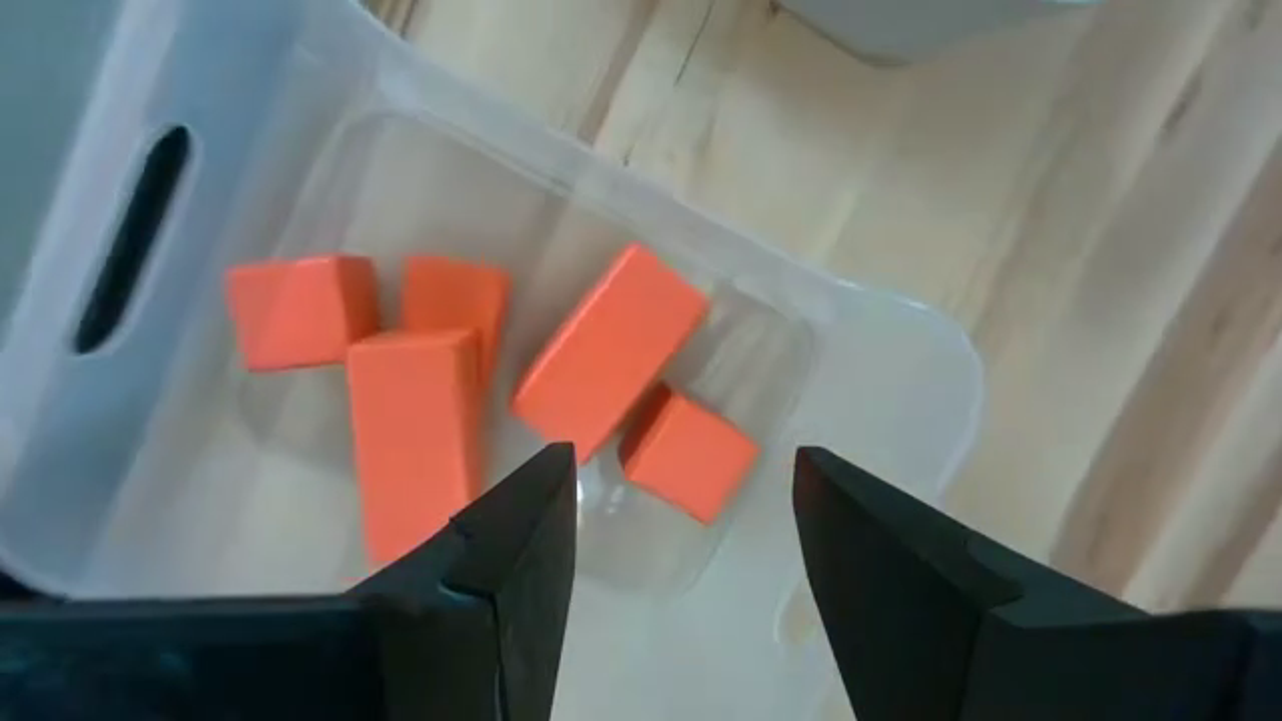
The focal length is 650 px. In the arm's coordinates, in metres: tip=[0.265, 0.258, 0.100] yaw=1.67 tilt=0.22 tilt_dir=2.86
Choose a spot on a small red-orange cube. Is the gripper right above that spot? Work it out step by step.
Small red-orange cube: at (688, 457)
Going straight down, the gripper lands at: (657, 389)
Gap right in the picture ≈ 0.010 m
Gap up in the picture ≈ -0.022 m
Picture right, in the arm's axes = (cos(yaw), sin(yaw)) = (cos(1.67), sin(1.67)) = (-0.099, 0.995)
Picture up, in the arm's axes = (-sin(yaw), cos(yaw)) = (-0.995, -0.099)
Move = gap right × picture right + gap up × picture up = 0.010 × (-0.099, 0.995) + (-0.022) × (-0.995, -0.099) = (0.021, 0.012) m
Target = tip + move = (0.265, 0.258) + (0.021, 0.012) = (0.286, 0.270) m
Distance to move = √(0.021² + 0.012²) = 0.024 m
Lined up (within 0.02 m)? 0.024 ≥ 0.02, so no
